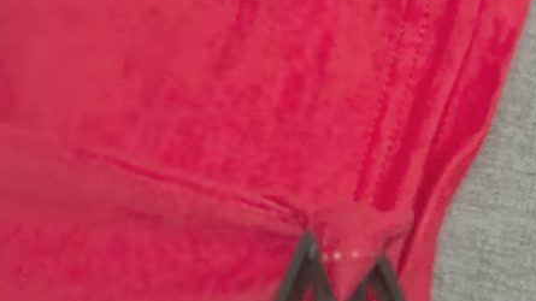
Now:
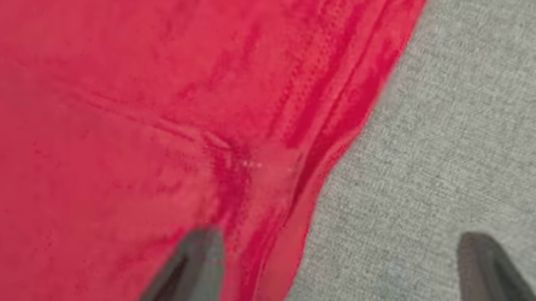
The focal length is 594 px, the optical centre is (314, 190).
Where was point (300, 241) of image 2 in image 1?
[433, 300]
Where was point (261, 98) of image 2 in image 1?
[348, 116]
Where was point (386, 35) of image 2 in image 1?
[495, 15]
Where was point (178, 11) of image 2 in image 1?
[231, 37]
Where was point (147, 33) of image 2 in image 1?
[196, 68]
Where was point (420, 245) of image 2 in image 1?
out of view
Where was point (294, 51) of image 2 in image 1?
[381, 54]
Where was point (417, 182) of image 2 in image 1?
out of view
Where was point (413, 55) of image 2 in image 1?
out of view
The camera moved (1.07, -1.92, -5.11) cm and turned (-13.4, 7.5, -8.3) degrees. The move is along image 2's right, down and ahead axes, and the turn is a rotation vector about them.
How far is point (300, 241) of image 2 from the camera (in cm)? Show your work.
In image 1: (433, 300)
Lens distortion: small
With the camera's turn undone = (433, 300) rotated by (13.4, -7.5, 8.3) degrees = (346, 169)
Disparity in y = 169 - 241 = -72 px
Pixels from centre = 169 - 190 = -21 px
Depth = (focal length · move down - pixels from centre · move ahead) / disparity = (594 · (-1.92) - (-21) · (-5.11)) / (-72) = (-1140.48 - 107.31) / (-72) = -1247.79 / (-72) = 17.3 cm
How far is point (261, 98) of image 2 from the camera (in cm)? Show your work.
In image 1: (348, 116)
Lens distortion: small
With the camera's turn undone = (348, 116) rotated by (13.4, -7.5, 8.3) degrees = (291, -31)
Disparity in y = -31 - 98 = -129 px
Pixels from centre = -31 - 190 = -221 px
Depth = (focal length · move down - pixels from centre · move ahead) / disparity = (594 · (-1.92) - (-221) · (-5.11)) / (-129) = (-1140.48 - 1129.31) / (-129) = -2269.79 / (-129) = 17.6 cm
